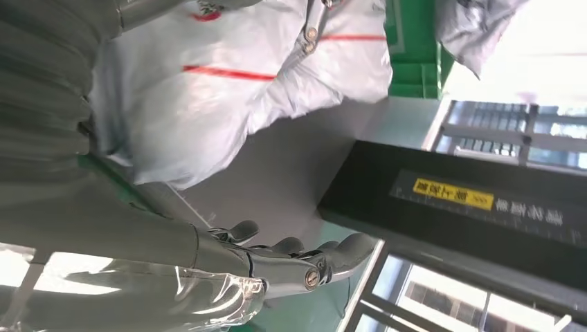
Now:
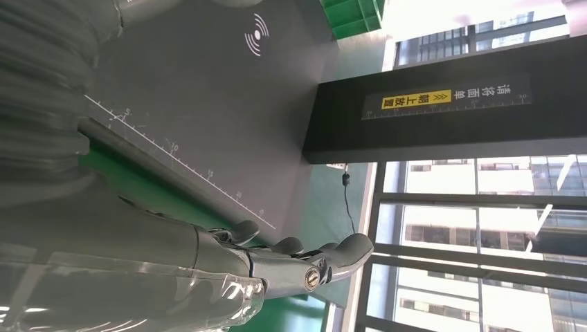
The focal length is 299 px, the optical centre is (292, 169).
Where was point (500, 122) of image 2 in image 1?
[541, 254]
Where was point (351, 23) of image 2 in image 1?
[409, 85]
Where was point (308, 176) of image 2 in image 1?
[316, 232]
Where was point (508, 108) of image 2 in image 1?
[554, 241]
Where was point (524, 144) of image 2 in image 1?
[563, 291]
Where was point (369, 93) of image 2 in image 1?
[405, 168]
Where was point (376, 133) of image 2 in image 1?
[399, 215]
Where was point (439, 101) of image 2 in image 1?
[477, 204]
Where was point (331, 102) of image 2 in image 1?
[363, 164]
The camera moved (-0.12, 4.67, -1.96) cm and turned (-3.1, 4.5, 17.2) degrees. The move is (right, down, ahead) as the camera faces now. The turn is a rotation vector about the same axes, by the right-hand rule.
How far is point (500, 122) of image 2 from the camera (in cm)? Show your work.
In image 1: (541, 254)
Lens distortion: small
Corrected for the turn = (541, 254) rotated by (3.1, -4.5, -17.2) degrees = (513, 164)
Shift in y = 164 - 122 = 42 px
Pixels from centre = 164 - 169 = -5 px
Depth = (focal length * move down - pixels from centre * move ahead) / shift = (299 * 4.67 - (-5) * (-1.96)) / 42 = (1396.33 - 9.8) / 42 = 1386.53 / 42 = 33.0 cm
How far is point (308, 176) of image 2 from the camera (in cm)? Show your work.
In image 1: (316, 232)
Lens distortion: small
Corrected for the turn = (316, 232) rotated by (3.1, -4.5, -17.2) degrees = (308, 209)
Shift in y = 209 - 176 = 33 px
Pixels from centre = 209 - 169 = 40 px
Depth = (focal length * move down - pixels from centre * move ahead) / shift = (299 * 4.67 - 40 * (-1.96)) / 33 = (1396.33 - (-78.4)) / 33 = 1474.73 / 33 = 44.7 cm
